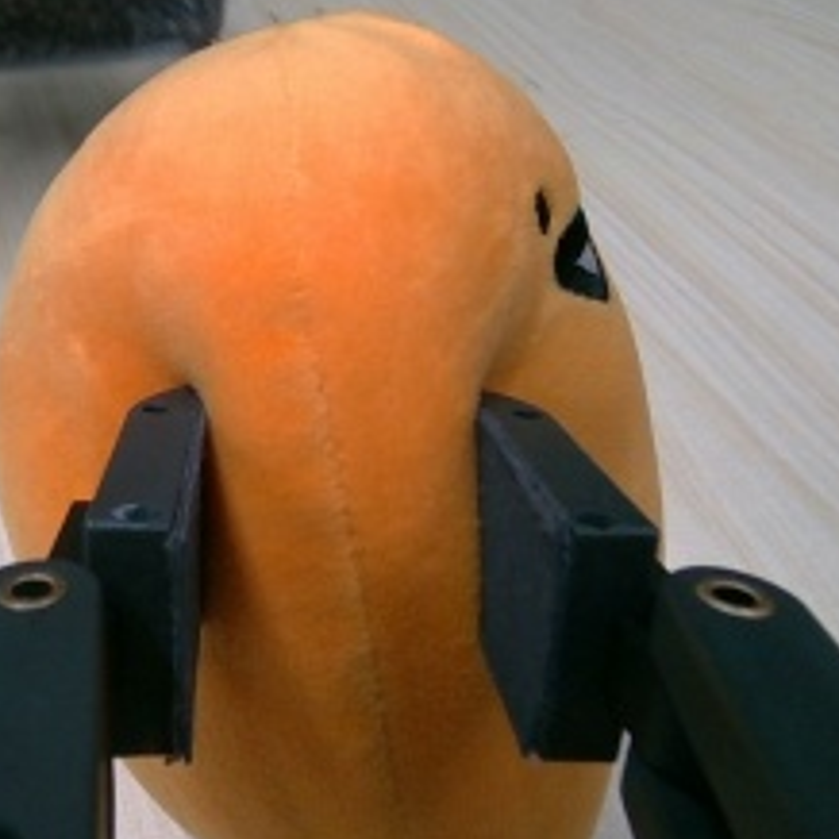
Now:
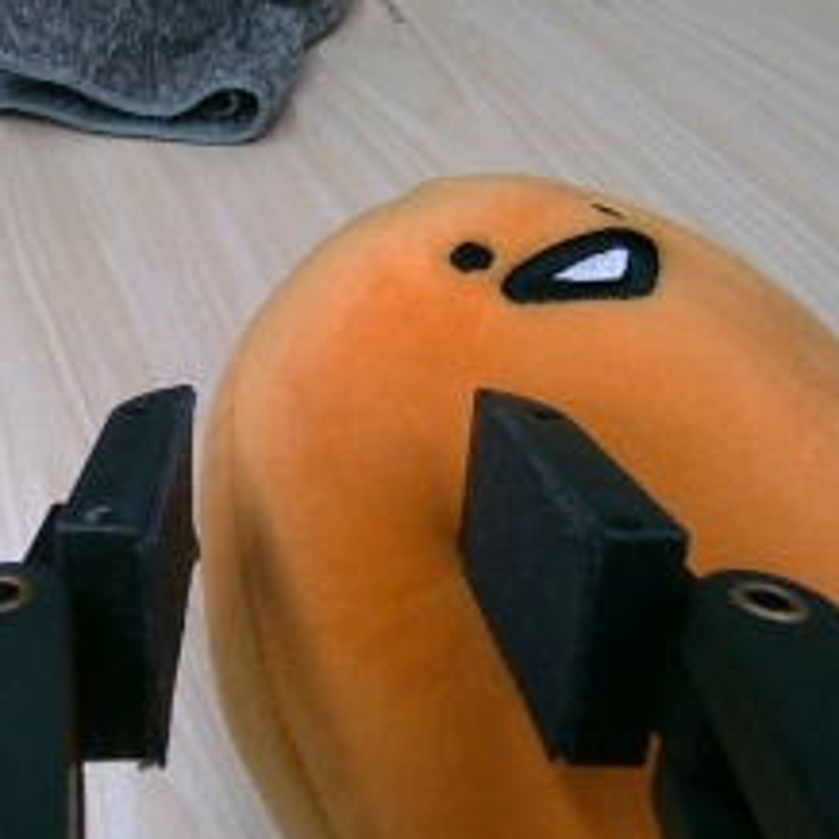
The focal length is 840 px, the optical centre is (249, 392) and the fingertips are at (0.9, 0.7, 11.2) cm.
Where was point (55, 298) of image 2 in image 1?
out of view
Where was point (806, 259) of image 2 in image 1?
[701, 327]
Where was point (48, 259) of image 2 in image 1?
out of view
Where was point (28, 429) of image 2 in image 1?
out of view
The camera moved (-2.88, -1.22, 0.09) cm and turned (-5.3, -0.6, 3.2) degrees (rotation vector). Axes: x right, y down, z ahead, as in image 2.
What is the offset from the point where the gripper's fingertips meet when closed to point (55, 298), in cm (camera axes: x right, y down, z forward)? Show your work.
Match in image 1: out of view, so can't triangulate
Depth ~ 27.3 cm
Right of the camera = (x - centre x) * depth / focal length = (55 - 249) * 27.3 / 840 = -6.3 cm
Down from the camera = (y - centre y) * depth / focal length = (298 - 392) * 27.3 / 840 = -3.1 cm
Offset = (right, down, depth) - fingertips = (-6.3, -3.1, 27.3) - (0.9, 0.7, 11.2) = (-7.2, -3.8, 16.1) cm
Would closing now pinch that exact spot? no
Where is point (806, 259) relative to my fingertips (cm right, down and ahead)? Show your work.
Match in image 1: (701, 327)
Lens distortion: small
Corrected for the turn = (701, 327) rotated by (5.3, 0.6, -3.2) degrees = (712, 221)
Parallax in x = 712 - 806 = -94 px
Pixels from centre = 712 - 249 = 463 px
Depth = (focal length * move right - pixels from centre * move ahead) / parallax = (840 * (-2.88) - 463 * 0.09) / (-94) = (-2419.2 - 41.67) / (-94) = -2460.87 / (-94) = 26.2 cm
Right of the camera = (x - centre x) * depth / focal length = (806 - 249) * 26.2 / 840 = 17.4 cm
Down from the camera = (y - centre y) * depth / focal length = (259 - 392) * 26.2 / 840 = -4.1 cm
Offset = (right, down, depth) - fingertips = (17.4, -4.1, 26.2) - (0.9, 0.7, 11.2) = (16.5, -4.8, 15.0) cm
Would closing now pinch that exact spot? no
